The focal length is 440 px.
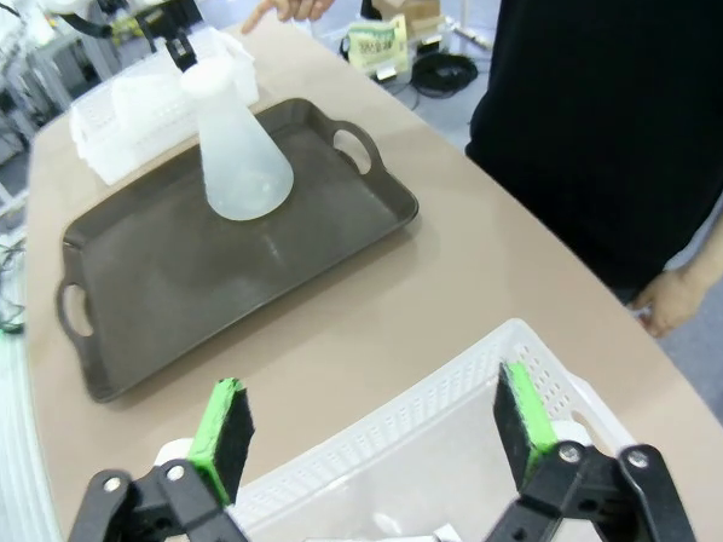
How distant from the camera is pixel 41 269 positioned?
0.500m

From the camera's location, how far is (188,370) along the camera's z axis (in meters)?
0.392

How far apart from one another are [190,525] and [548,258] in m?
0.414

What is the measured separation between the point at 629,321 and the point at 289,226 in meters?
0.362

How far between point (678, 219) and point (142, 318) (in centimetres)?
61.1

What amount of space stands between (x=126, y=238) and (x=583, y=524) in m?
0.574

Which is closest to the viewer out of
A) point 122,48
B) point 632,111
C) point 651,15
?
point 651,15

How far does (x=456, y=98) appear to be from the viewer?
77.08 inches

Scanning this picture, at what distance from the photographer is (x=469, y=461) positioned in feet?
1.046

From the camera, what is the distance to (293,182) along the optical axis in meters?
0.506

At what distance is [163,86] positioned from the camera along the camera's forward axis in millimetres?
585

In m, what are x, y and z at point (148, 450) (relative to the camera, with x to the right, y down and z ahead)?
(-0.198, 0.165, 0.350)

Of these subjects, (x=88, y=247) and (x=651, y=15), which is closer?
(x=651, y=15)

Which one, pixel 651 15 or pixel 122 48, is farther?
pixel 122 48

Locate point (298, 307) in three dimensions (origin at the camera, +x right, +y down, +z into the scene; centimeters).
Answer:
(-6.1, 3.5, 41.8)

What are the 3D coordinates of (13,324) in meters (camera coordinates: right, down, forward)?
(-0.640, 0.095, 0.622)

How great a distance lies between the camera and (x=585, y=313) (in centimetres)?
37.6

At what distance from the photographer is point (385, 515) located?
30.3 centimetres

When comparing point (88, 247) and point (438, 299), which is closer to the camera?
point (438, 299)

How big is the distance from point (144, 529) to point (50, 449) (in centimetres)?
41.2

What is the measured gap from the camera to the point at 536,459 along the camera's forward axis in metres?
0.090

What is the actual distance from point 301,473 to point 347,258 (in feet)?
0.662

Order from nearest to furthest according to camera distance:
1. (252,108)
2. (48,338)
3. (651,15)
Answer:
(651,15), (48,338), (252,108)
